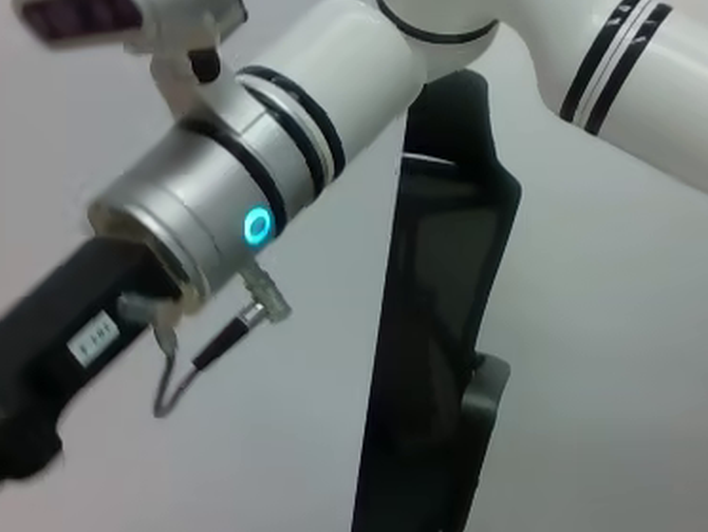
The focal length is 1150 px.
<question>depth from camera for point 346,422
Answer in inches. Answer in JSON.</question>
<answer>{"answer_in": 32.5}</answer>
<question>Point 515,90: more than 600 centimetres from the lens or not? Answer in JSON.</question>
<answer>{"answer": false}</answer>
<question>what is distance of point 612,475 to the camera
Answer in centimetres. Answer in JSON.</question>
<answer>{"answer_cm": 285.3}</answer>
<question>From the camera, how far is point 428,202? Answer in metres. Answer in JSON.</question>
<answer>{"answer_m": 2.336}</answer>
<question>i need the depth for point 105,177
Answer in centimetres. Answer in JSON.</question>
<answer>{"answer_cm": 79.6}</answer>
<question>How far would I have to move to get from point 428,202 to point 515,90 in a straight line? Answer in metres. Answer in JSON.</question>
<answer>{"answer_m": 0.501}</answer>
